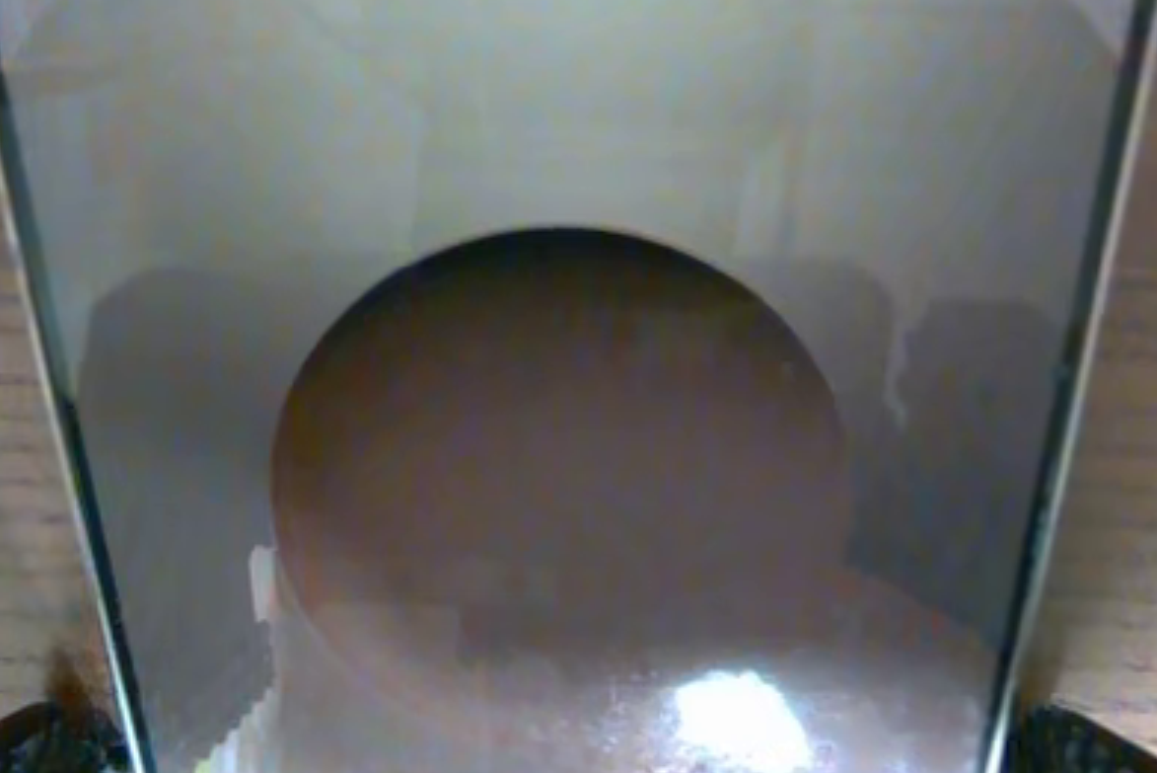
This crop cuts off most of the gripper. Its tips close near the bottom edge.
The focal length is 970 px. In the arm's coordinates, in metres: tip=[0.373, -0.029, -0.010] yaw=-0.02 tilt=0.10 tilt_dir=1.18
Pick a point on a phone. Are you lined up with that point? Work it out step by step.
Phone: at (563, 202)
Spot straight below the gripper: (546, 761)
Error right in the picture ≈ 0.000 m
Error up in the picture ≈ 0.055 m
Picture right, in the arm's axes = (cos(yaw), sin(yaw)) = (cos(-0.02), sin(-0.02)) = (1.000, -0.020)
Picture up, in the arm's axes = (-sin(yaw), cos(yaw)) = (0.020, 1.000)
Move = error right × picture right + error up × picture up = 0.000 × (1.000, -0.020) + 0.055 × (0.020, 1.000) = (0.001, 0.055) m
Target = tip + move = (0.373, -0.029) + (0.001, 0.055) = (0.374, 0.026) m
Length of the move = √(0.001² + 0.055²) = 0.055 m
Lined up (within 0.02 m)? 0.055 ≥ 0.02, so no
